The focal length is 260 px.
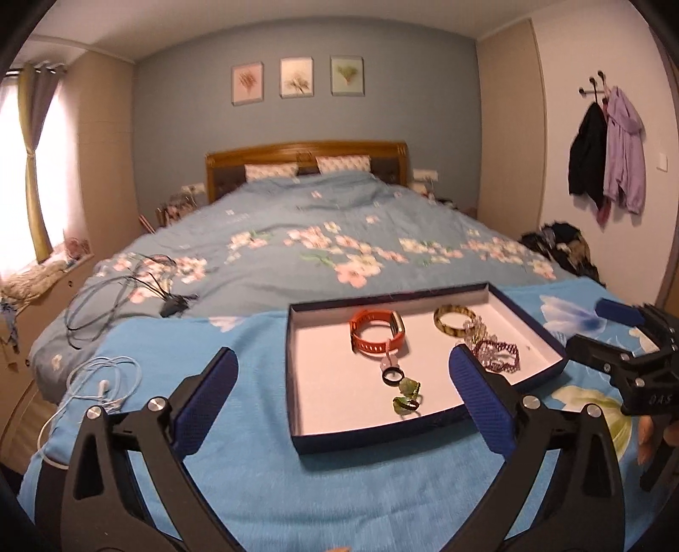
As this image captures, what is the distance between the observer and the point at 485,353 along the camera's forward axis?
0.255m

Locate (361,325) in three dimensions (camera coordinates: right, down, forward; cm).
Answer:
(2.3, 6.4, 32.0)

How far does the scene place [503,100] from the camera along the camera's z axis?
1.650m

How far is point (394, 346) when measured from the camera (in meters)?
0.269

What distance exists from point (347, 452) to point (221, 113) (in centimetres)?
257.6

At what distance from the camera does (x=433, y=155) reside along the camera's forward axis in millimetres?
2211

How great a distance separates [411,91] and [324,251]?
2173 millimetres

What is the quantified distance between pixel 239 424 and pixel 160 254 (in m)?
0.937

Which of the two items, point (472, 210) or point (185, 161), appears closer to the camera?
point (185, 161)

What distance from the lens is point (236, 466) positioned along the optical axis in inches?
5.89

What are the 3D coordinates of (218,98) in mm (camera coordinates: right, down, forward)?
(-1136, -1602, 1793)

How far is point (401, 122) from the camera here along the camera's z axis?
2.059m

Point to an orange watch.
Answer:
(376, 338)

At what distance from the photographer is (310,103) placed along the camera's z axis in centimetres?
192.8

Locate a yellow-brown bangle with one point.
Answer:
[454, 319]

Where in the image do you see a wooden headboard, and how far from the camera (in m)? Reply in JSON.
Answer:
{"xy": [306, 153], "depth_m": 2.044}

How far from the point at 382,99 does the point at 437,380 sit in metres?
2.417

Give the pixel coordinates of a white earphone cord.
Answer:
(102, 382)

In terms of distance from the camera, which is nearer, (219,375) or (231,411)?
(219,375)

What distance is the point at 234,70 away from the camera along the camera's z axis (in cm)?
168.7

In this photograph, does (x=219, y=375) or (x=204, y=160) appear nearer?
(x=219, y=375)
